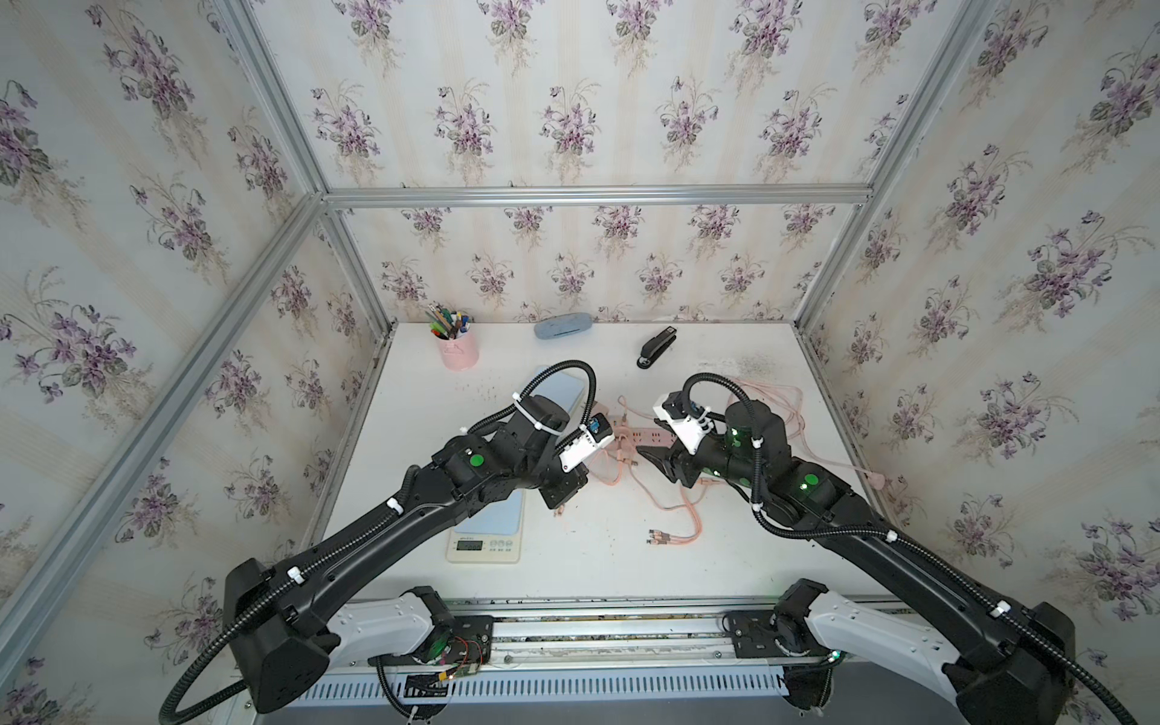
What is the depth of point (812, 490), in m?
0.531
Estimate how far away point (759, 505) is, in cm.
54.2
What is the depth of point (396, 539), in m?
0.440
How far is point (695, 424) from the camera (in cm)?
61.8
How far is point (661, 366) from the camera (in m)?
1.135
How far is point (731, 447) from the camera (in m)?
0.581
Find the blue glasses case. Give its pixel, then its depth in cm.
(563, 324), 118.1 cm
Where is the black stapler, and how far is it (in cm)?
(652, 349), 110.4 cm
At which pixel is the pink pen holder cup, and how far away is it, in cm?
(461, 353), 105.5 cm
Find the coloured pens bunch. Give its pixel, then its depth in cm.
(448, 325), 107.5 cm
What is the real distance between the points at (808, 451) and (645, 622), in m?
0.485
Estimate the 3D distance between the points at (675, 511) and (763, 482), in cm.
36.4
